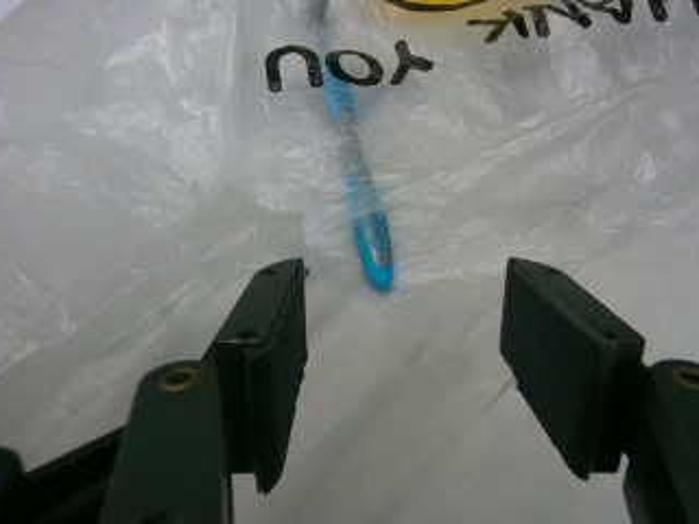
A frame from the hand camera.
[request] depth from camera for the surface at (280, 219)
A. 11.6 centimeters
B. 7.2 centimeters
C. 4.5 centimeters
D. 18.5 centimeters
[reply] D
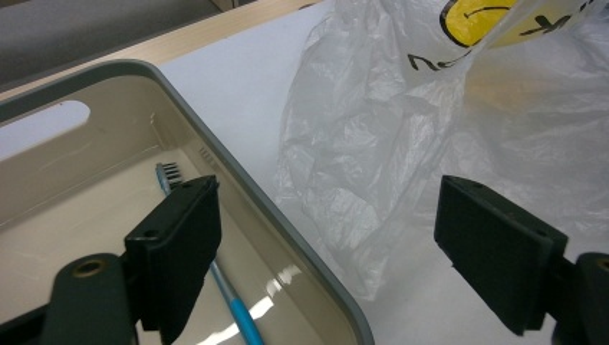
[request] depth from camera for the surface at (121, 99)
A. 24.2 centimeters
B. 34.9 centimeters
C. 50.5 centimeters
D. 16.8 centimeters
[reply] A
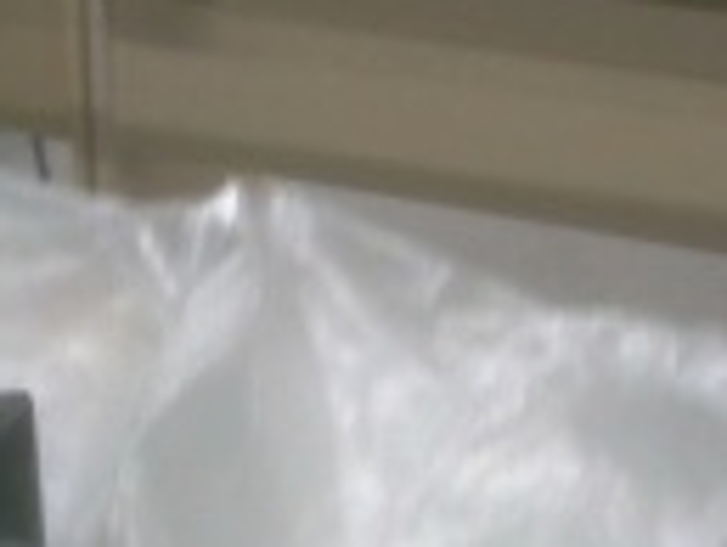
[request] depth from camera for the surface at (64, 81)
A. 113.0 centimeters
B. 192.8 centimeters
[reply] B
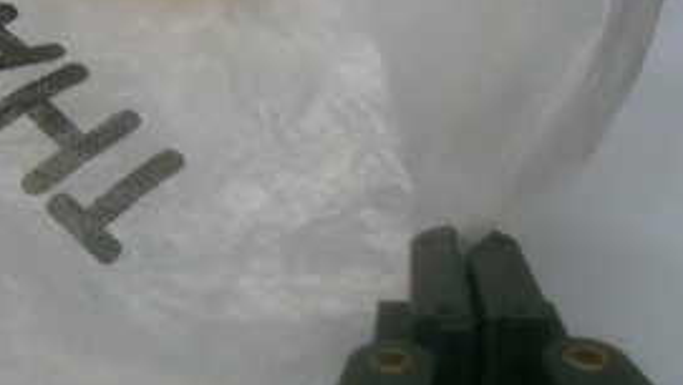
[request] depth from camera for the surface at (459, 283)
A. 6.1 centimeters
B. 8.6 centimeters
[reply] B
